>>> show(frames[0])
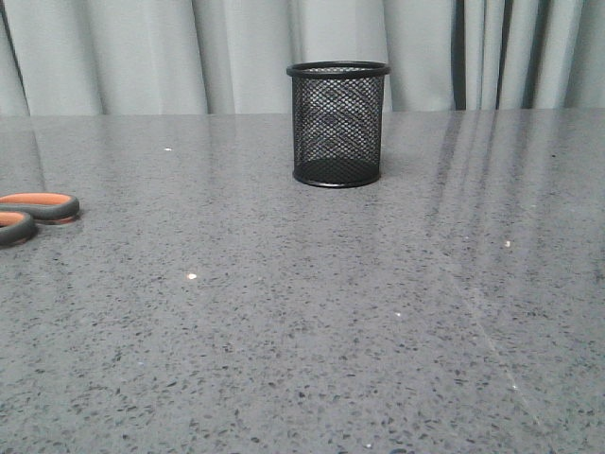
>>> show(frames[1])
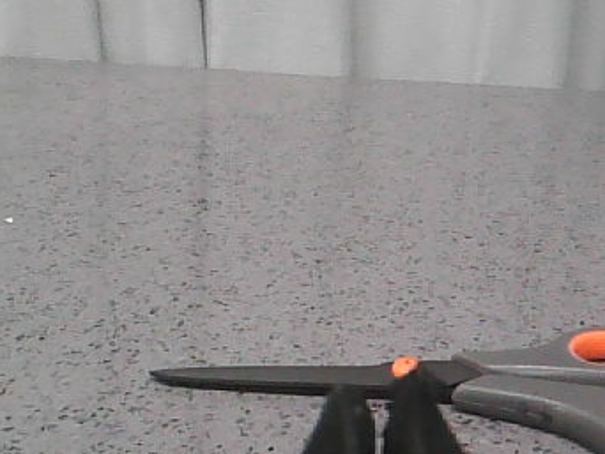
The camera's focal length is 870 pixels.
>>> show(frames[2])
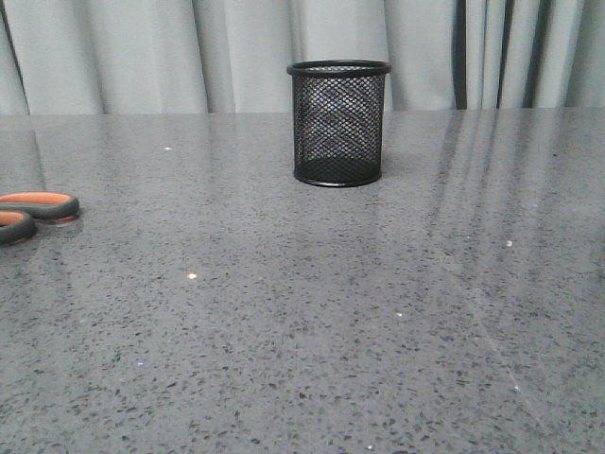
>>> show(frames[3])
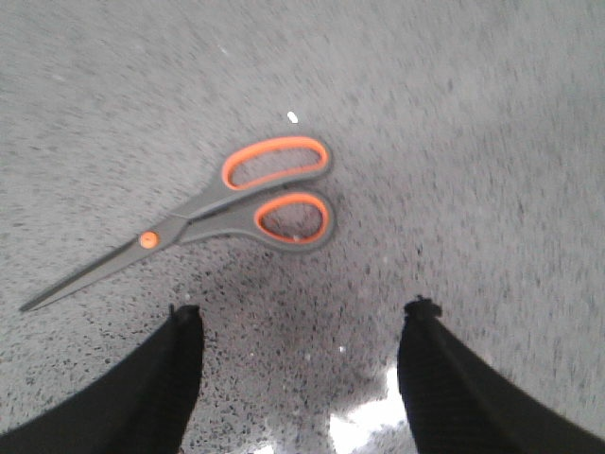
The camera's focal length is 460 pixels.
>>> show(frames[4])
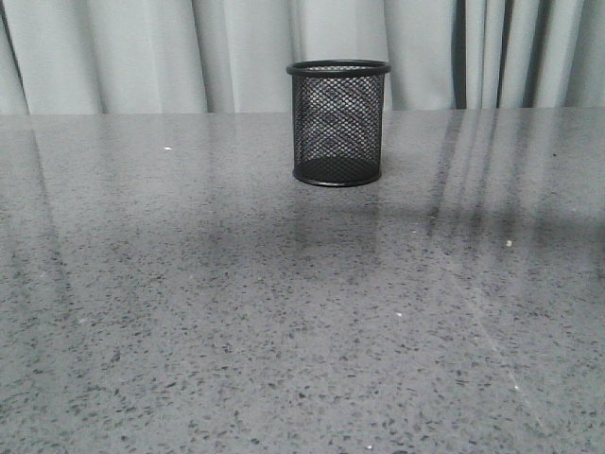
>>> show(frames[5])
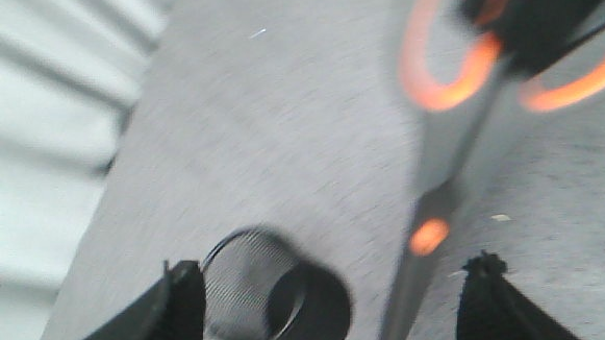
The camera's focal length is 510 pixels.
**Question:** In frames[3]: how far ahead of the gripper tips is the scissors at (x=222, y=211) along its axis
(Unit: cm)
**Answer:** 16.7 centimeters

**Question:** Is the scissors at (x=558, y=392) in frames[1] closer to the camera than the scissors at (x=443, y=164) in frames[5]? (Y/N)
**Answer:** N

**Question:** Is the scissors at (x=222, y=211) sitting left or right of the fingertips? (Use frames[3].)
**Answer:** left

